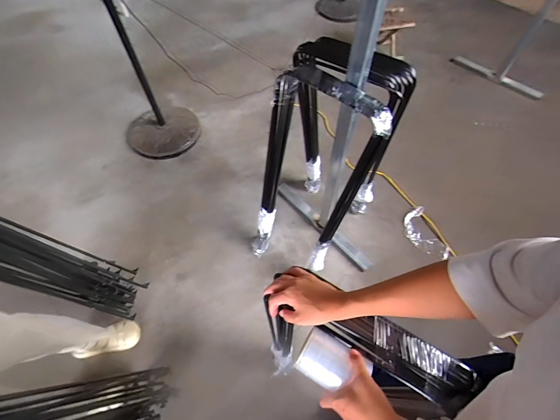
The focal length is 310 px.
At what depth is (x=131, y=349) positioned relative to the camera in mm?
1244

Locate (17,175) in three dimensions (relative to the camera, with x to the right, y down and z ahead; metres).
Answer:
(-1.322, -0.172, 1.553)

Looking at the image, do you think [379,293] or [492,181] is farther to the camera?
[492,181]

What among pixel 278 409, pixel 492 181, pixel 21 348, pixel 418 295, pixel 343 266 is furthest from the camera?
pixel 492 181

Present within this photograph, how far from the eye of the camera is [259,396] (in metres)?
1.16

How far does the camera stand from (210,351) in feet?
3.99

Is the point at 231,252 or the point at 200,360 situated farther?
the point at 231,252

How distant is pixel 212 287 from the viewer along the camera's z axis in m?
1.36

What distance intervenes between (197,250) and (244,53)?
1.73 m

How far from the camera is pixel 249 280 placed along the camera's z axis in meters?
1.41

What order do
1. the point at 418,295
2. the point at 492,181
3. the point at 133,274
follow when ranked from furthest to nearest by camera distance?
the point at 492,181
the point at 133,274
the point at 418,295

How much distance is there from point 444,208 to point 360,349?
1.47m

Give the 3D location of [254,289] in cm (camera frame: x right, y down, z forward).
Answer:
(-11.5, 35.9, 139.3)

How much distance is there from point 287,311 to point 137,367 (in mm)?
1058

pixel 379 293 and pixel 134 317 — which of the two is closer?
pixel 379 293

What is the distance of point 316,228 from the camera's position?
1.54m

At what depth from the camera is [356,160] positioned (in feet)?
5.44

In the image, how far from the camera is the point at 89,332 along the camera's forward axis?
3.441 feet

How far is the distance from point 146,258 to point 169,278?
0.16 meters

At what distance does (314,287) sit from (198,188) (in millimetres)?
1363

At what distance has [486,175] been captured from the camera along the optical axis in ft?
5.93

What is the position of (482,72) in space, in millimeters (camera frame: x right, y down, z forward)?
(1410, -956, 2143)

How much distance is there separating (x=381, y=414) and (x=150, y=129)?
5.981 feet
